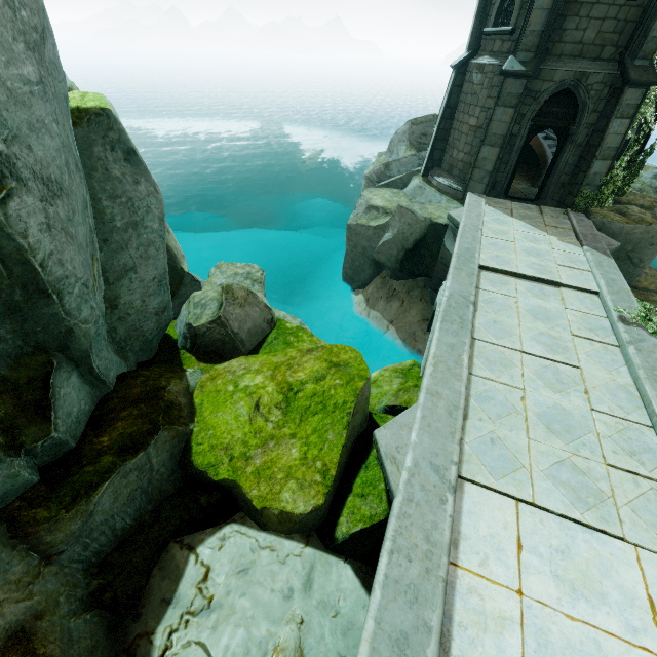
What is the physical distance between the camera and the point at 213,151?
67438mm

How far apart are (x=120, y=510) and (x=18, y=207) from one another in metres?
3.50

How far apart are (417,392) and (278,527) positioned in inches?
139

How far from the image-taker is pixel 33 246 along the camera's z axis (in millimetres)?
3191

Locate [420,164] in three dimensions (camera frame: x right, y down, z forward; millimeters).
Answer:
(4772, -8505, 17062)

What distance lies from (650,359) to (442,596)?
19.4ft

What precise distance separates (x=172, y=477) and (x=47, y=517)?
1.41m

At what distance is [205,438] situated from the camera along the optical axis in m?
4.71

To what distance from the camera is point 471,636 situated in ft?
10.5

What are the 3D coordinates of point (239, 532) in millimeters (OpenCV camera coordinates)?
(-1173, 2692, 4340)

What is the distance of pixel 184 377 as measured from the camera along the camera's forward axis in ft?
18.0

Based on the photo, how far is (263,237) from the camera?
23.6 m

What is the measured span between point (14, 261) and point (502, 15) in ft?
52.5

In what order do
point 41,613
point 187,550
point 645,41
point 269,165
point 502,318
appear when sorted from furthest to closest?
1. point 269,165
2. point 645,41
3. point 502,318
4. point 187,550
5. point 41,613

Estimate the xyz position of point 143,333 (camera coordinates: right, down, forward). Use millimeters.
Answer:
(-3464, 86, 6141)

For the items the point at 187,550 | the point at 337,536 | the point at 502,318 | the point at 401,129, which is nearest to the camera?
the point at 187,550

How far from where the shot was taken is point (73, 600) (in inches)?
136

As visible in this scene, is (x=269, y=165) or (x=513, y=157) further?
(x=269, y=165)

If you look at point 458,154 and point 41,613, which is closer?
point 41,613

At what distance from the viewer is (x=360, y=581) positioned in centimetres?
429

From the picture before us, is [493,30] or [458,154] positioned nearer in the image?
[493,30]

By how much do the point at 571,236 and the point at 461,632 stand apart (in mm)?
11323

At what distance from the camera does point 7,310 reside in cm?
337
